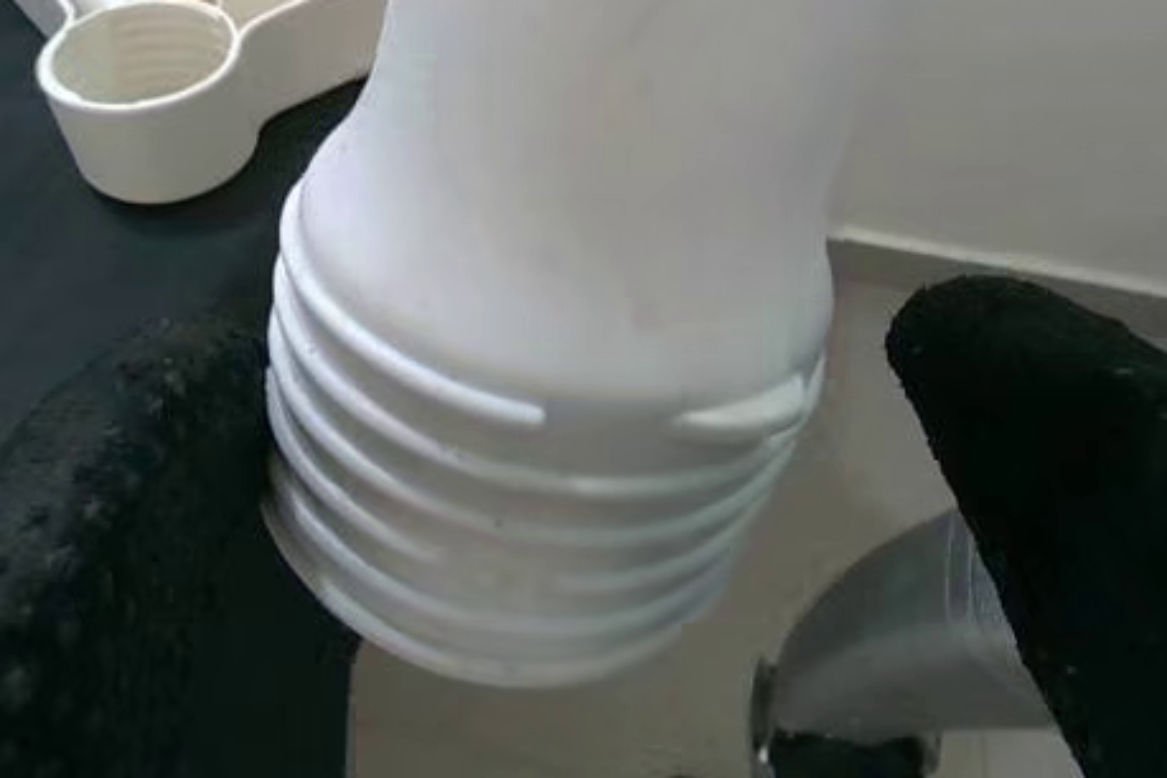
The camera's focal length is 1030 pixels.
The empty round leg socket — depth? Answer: 30.4 centimetres.
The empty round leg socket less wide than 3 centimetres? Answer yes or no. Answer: No.
